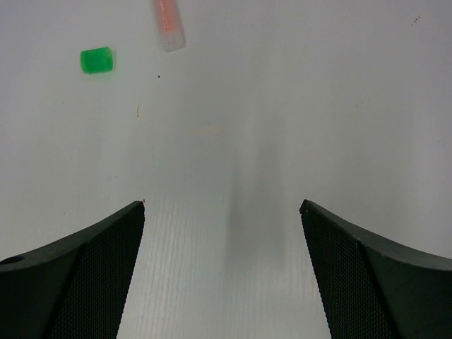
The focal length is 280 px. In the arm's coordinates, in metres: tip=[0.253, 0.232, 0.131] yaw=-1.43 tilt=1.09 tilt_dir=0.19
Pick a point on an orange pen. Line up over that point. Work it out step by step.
Orange pen: pixel (167, 10)
Where the gripper would land: (234, 219)
Offset right in the image ~ -0.075 m
Offset up in the image ~ 0.237 m
Image right, in the arm's axes = (cos(yaw), sin(yaw)) = (cos(-1.43), sin(-1.43)) = (0.140, -0.990)
Image up, in the arm's axes = (-sin(yaw), cos(yaw)) = (0.990, 0.140)
Move = offset right * image right + offset up * image up = -0.075 * (0.140, -0.990) + 0.237 * (0.990, 0.140) = (0.224, 0.107) m
Target = tip + move = (0.253, 0.232) + (0.224, 0.107) = (0.477, 0.339) m
Length of the move = sqrt(0.224**2 + 0.107**2) = 0.248 m
Already lined up (within 0.02 m)? 0.248 >= 0.02, so no
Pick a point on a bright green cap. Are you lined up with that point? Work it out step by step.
Bright green cap: pixel (96, 60)
Where the gripper would land: (234, 219)
Offset right in the image ~ -0.149 m
Offset up in the image ~ 0.172 m
Image right, in the arm's axes = (cos(yaw), sin(yaw)) = (cos(-1.43), sin(-1.43)) = (0.140, -0.990)
Image up, in the arm's axes = (-sin(yaw), cos(yaw)) = (0.990, 0.140)
Move = offset right * image right + offset up * image up = -0.149 * (0.140, -0.990) + 0.172 * (0.990, 0.140) = (0.149, 0.172) m
Target = tip + move = (0.253, 0.232) + (0.149, 0.172) = (0.402, 0.404) m
Length of the move = sqrt(0.149**2 + 0.172**2) = 0.228 m
Lined up (within 0.02 m)? 0.228 >= 0.02, so no
